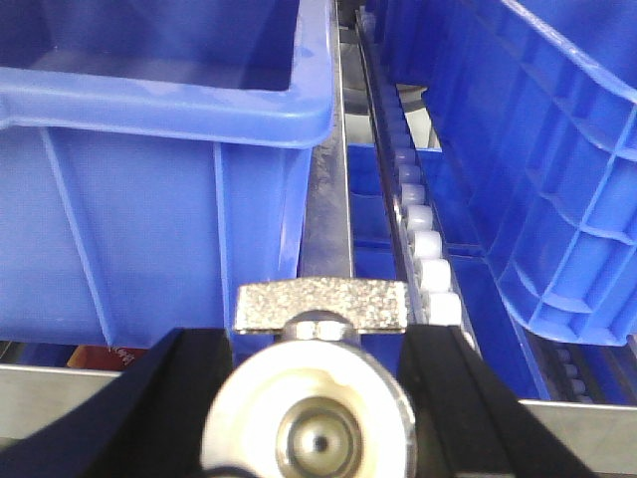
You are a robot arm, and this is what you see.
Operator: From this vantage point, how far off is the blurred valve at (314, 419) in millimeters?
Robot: 86
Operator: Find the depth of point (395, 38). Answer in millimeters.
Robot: 635
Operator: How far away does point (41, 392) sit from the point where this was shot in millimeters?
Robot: 256
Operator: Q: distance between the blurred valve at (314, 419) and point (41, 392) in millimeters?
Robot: 227
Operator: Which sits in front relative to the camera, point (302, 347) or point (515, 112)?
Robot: point (302, 347)
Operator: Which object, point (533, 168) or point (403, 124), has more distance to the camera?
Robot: point (403, 124)
